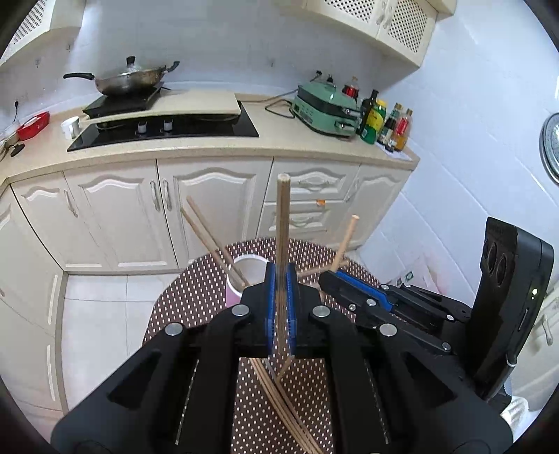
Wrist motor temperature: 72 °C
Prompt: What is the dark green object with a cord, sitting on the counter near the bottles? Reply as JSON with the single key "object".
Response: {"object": "kitchen appliance"}

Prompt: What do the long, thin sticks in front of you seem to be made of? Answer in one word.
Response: Wood

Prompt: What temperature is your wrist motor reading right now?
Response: My wrist motor is reading 72 °C.

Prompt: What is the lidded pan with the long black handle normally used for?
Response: It is normally used for cooking food on a stove.

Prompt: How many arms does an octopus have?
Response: An octopus has eight arms.

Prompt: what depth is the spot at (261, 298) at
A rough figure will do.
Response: About 87 mm

